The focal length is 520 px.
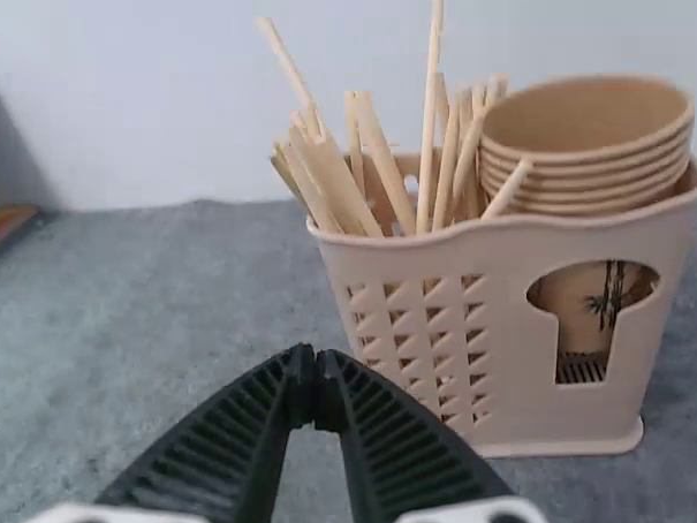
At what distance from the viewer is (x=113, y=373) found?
0.396 m

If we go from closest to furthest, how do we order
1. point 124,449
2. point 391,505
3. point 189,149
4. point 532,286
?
1. point 391,505
2. point 532,286
3. point 124,449
4. point 189,149

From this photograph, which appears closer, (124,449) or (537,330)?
(537,330)

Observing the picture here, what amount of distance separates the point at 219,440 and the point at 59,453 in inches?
12.42

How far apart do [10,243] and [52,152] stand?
0.117 metres

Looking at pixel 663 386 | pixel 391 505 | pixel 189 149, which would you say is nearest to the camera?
pixel 391 505

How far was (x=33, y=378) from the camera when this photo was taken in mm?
410

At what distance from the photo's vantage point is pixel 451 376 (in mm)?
241

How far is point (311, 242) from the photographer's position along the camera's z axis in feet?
1.598

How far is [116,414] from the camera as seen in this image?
1.189ft

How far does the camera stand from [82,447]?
34.4 centimetres

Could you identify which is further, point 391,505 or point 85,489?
point 85,489

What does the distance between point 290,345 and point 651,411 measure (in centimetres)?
23.1

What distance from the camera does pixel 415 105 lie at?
47.8cm

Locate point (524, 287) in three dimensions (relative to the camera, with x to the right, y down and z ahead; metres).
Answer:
(0.070, 0.010, 0.205)

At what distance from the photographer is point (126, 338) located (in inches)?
16.85

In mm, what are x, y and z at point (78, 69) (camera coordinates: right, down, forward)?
(-267, -190, 518)

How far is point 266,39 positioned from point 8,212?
15.78 inches

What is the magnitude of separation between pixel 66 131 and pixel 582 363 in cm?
56.2

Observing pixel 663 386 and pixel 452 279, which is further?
pixel 663 386

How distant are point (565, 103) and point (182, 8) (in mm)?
378

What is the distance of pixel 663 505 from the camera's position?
0.807ft

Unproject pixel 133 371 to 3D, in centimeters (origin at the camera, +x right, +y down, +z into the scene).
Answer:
(-16.1, 8.2, 39.4)
